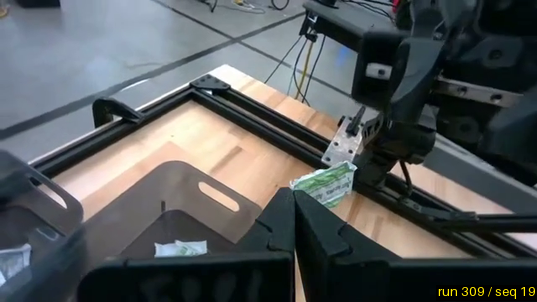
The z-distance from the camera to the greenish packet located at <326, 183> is 4.9 in.
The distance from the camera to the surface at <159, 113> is 18.7 in.
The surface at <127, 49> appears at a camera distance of 92.3 in.
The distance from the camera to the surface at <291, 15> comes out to 155.5 in.
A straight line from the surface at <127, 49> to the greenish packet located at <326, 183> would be 107.0 in long.
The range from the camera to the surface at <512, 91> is 6.8 in.
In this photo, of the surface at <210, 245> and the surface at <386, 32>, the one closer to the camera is the surface at <386, 32>.
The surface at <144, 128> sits 17.7 in from the camera.
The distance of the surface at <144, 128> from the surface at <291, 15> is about 159.5 in.
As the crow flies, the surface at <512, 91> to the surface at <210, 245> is 12.5 in.
